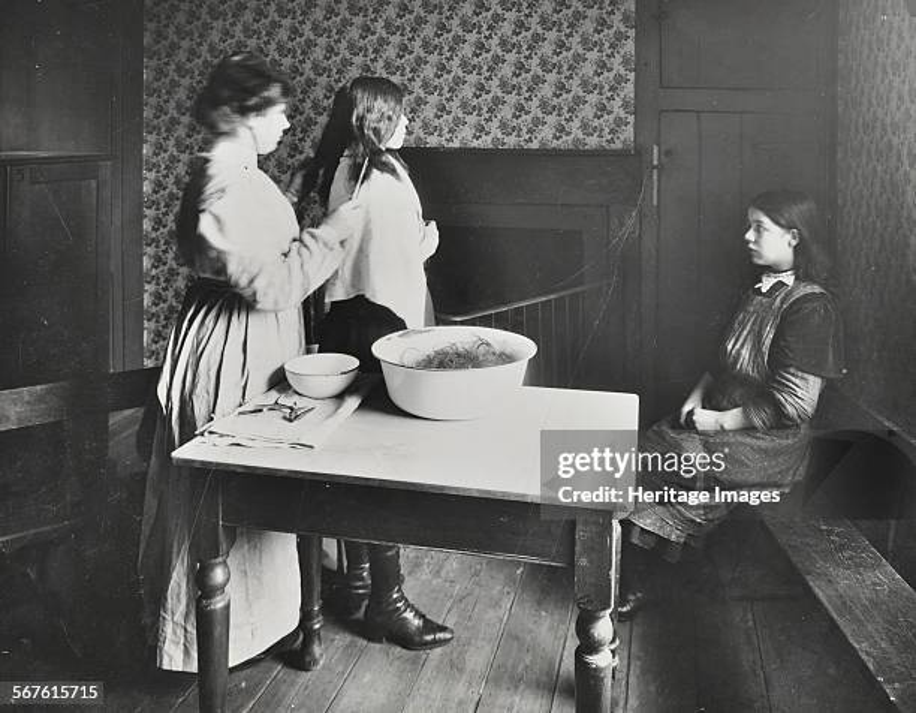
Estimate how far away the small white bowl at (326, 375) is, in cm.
153.9
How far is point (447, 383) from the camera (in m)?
1.412
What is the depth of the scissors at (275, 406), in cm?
147.3
